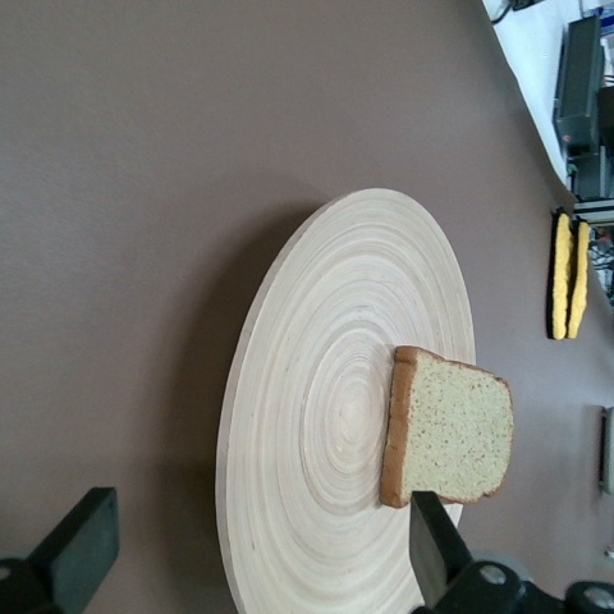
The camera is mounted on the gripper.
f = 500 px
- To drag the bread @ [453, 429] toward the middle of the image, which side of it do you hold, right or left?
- left
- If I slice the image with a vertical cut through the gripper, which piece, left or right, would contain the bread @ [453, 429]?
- right
